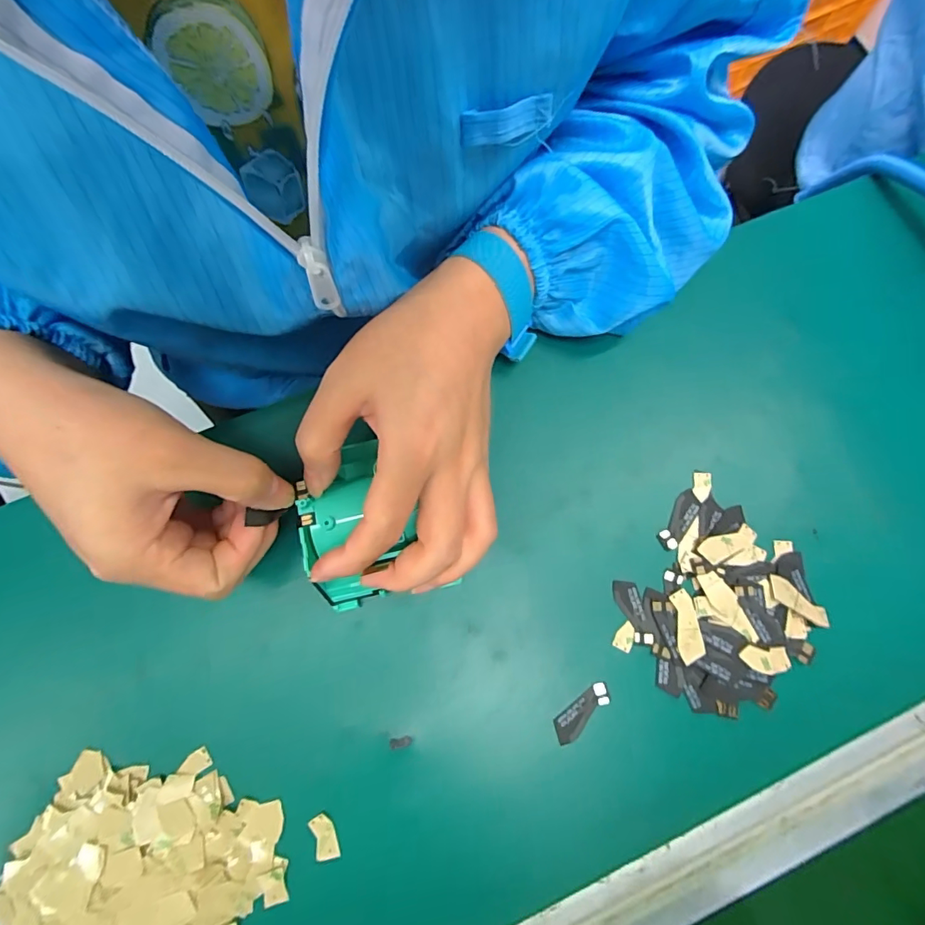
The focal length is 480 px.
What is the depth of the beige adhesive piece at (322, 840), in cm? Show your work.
Opposite edges: (319, 813), (330, 861)
True span ≈ 2.4 cm
Span in the image = sqrt((330 - 319)^2 + (861 - 813)^2) = 49 px
Distance from the camera = focal length * true span / span in the image = 480 * 2.4 / 49 = 23.5 cm
